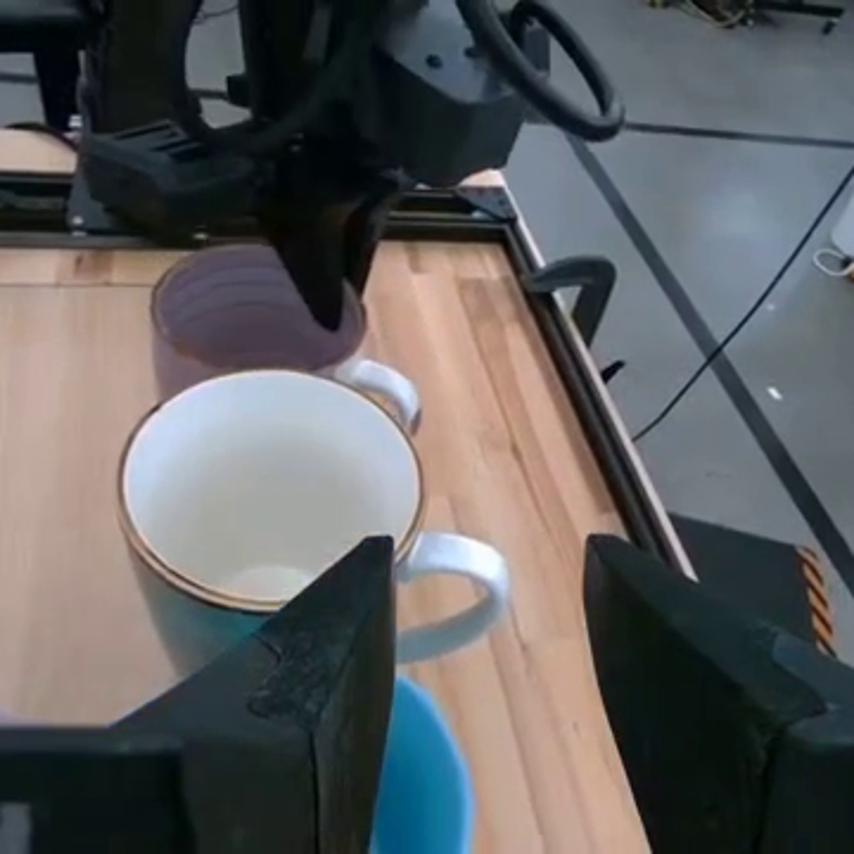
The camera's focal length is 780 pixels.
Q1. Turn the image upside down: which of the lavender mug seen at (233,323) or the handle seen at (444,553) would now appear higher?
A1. The handle

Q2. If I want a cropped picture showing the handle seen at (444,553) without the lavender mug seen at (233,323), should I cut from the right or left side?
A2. Left

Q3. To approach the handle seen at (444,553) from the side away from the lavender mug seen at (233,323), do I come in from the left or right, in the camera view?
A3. Right

